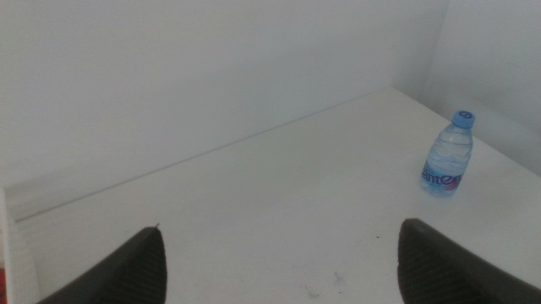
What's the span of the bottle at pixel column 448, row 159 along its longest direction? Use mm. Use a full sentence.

The longest side of the bottle at pixel column 448, row 159 is approximately 155 millimeters.

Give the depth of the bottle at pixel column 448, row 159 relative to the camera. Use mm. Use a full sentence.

The bottle at pixel column 448, row 159 lies at roughly 619 millimeters from the camera.

